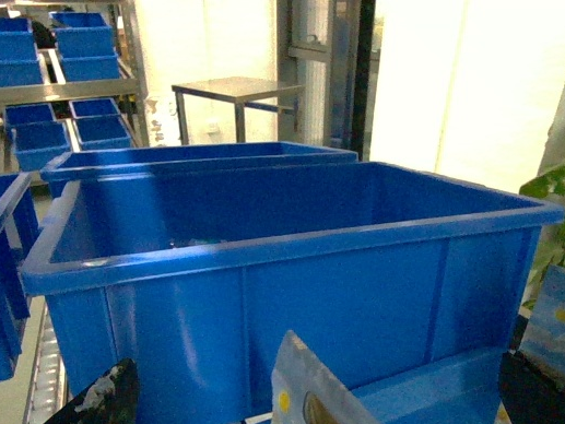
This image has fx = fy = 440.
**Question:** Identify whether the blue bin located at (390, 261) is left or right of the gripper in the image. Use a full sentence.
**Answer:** Compared with the jaws, the blue bin located at (390, 261) is off to the right.

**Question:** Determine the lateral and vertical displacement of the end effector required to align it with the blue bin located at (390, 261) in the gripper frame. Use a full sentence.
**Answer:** The alignment correction needed for the blue bin located at (390, 261) in the gripper's own frame is 8.2 cm right and 11.5 cm down.

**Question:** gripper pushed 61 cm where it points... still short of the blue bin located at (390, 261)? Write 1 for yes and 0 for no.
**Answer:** 0

